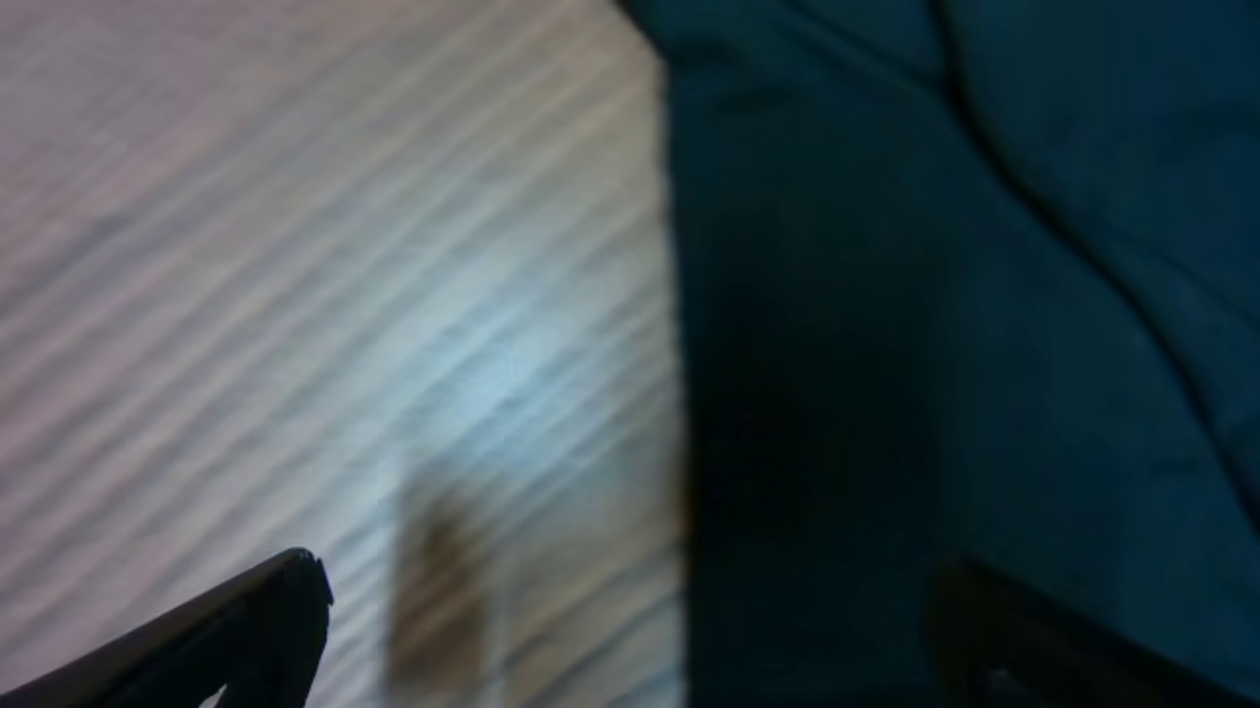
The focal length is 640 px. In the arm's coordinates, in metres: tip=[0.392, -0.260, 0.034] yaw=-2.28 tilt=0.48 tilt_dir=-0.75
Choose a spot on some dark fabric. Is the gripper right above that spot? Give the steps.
Dark fabric: at (965, 166)
Where the gripper would land: (620, 526)
Offset right in the picture ≈ 0.075 m
Offset up in the picture ≈ 0.079 m
Picture right, in the arm's axes = (cos(yaw), sin(yaw)) = (cos(-2.28), sin(-2.28)) = (-0.651, -0.759)
Picture up, in the arm's axes = (-sin(yaw), cos(yaw)) = (0.759, -0.651)
Move = offset right × picture right + offset up × picture up = 0.075 × (-0.651, -0.759) + 0.079 × (0.759, -0.651) = (0.011, -0.108) m
Target = tip + move = (0.392, -0.260) + (0.011, -0.108) = (0.403, -0.368) m
Distance to move = √(0.011² + (-0.108)²) = 0.109 m
Lined up (within 0.02 m)? 0.109 ≥ 0.02, so no
